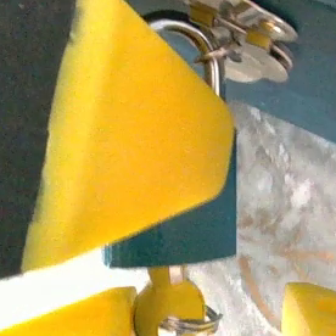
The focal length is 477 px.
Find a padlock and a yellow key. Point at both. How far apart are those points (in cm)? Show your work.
Padlock: pixel (183, 233), depth: about 8.4 cm
Yellow key: pixel (162, 309), depth: about 8.3 cm
Offset across the image: about 1.4 cm
Depth offset = 8.4 - 8.3 = 0.1 cm
Distance = sqrt(offset across the image^2 + depth offset^2) = sqrt(1.4^2 + 0.1^2) = 1.4 cm
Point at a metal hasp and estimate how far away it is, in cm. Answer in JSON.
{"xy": [225, 32], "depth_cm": 9.2}
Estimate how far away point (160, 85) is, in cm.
6.6
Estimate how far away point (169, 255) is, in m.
0.083
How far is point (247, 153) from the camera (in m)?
0.156
